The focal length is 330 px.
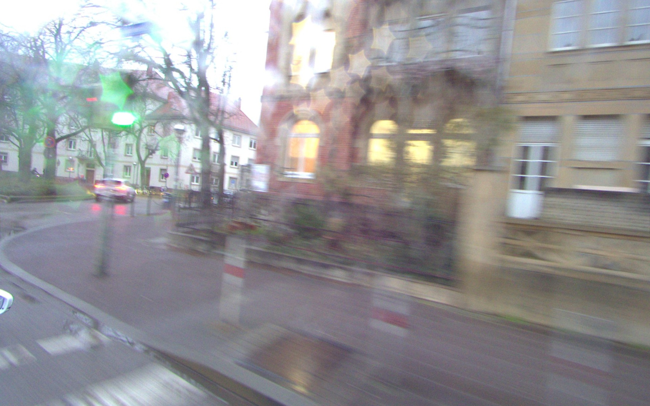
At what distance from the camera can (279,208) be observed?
10648mm

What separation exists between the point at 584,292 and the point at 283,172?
8.76 m

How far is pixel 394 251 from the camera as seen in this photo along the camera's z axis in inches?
275

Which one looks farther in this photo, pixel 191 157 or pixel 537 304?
pixel 191 157

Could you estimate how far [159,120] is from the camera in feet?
150

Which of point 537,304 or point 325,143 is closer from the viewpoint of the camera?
point 537,304

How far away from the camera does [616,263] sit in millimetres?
4209

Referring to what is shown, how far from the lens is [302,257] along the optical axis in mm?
6432

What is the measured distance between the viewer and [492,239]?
477cm

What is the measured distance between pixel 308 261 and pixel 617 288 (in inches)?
175

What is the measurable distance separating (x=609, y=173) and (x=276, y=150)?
35.4 feet

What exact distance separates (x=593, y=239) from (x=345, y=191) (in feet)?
20.6

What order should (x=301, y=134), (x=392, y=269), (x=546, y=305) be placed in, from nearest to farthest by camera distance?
(x=546, y=305)
(x=392, y=269)
(x=301, y=134)

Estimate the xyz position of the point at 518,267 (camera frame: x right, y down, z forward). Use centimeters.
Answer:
(268, 75, 466)

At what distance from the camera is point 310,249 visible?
7250mm

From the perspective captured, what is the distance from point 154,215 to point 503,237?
1538 cm

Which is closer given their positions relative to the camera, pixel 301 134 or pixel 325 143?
pixel 325 143

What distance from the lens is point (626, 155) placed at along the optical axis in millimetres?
8769

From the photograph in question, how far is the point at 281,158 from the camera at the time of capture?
13.5m

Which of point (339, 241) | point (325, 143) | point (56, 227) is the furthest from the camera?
point (325, 143)

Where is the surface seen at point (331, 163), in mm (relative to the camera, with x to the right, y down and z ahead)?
(170, -1434, 10157)

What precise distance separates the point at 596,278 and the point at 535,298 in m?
0.74

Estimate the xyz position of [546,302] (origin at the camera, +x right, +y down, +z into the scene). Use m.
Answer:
(2.97, 1.17, 4.50)
